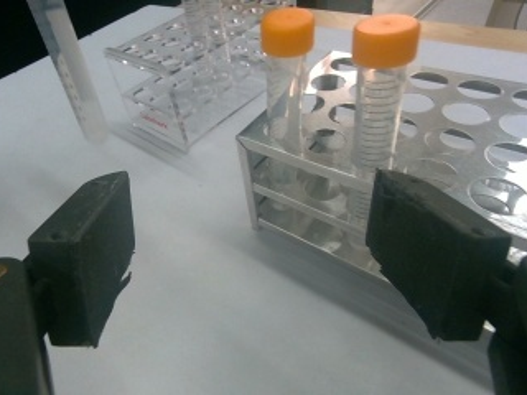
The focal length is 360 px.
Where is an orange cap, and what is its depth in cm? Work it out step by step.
Location: (386, 33)
Edges: (353, 41), (417, 41)
Apparent size = 417 − 353 = 64 px
Physical size ≈ 2.0 cm
Depth = focal length × physical size ÷ apparent size = 360 × 2.0 ÷ 64 = 11.2 cm
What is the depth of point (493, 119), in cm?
15.6
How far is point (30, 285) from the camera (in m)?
0.066
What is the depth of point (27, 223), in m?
0.266
